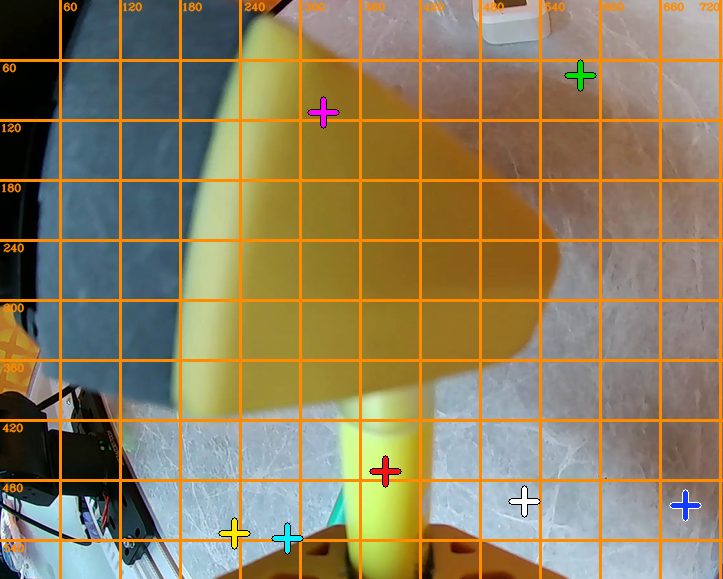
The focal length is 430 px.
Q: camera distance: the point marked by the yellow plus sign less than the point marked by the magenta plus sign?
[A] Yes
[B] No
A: [B] No
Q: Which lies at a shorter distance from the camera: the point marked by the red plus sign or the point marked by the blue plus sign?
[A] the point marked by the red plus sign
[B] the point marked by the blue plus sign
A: [A] the point marked by the red plus sign
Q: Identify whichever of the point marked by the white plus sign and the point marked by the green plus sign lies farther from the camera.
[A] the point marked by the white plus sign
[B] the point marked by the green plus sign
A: [B] the point marked by the green plus sign
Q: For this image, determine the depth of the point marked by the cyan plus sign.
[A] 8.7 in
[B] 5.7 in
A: [A] 8.7 in
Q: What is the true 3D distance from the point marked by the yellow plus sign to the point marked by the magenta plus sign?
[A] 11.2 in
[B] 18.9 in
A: [A] 11.2 in
